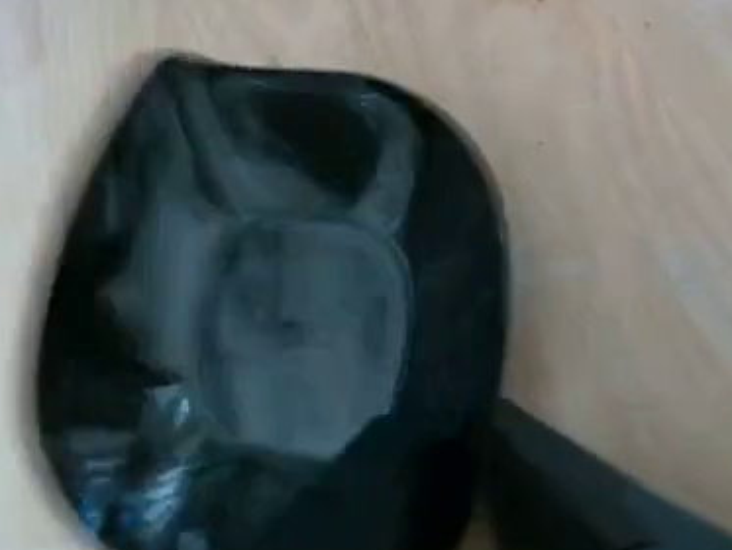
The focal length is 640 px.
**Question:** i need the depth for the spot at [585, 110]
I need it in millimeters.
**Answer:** Roughly 118 millimeters

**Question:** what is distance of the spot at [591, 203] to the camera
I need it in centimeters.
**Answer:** Roughly 11.2 centimeters

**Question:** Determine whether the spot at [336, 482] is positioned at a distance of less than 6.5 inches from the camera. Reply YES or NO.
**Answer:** YES

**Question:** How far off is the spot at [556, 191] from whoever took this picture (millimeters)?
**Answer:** Roughly 116 millimeters

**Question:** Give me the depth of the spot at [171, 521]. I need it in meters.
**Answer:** Roughly 0.122 meters

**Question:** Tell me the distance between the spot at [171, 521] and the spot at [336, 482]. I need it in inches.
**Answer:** Roughly 2.5 inches

